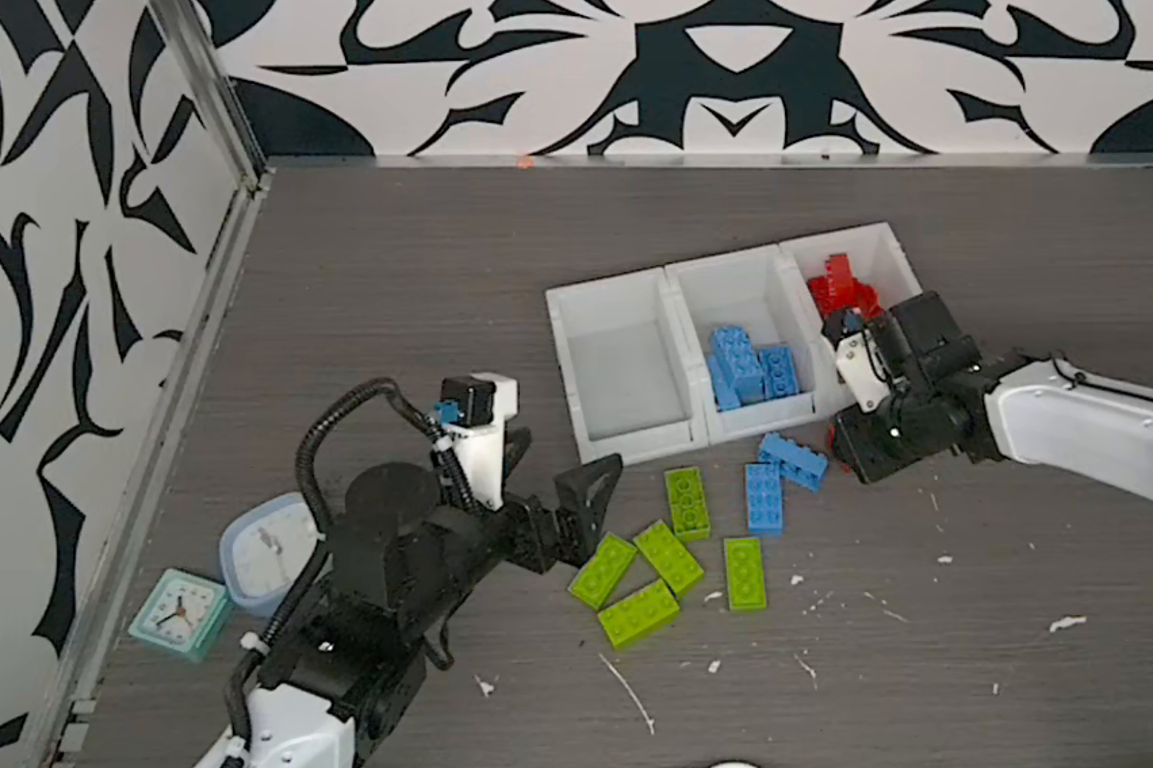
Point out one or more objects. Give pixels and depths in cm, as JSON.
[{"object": "green brick", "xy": [638, 617], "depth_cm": 87.3}, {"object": "small green square clock", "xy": [184, 611], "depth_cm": 87.1}]
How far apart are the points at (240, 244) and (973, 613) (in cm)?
90.3
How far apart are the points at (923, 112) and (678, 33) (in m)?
0.316
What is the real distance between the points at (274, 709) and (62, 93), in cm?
62.7
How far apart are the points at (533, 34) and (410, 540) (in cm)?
67.7
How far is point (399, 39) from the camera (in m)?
1.153
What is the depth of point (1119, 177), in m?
1.254
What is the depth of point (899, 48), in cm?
117.4
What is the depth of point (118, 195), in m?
1.019
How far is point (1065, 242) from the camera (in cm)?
123.1
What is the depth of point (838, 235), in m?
1.056
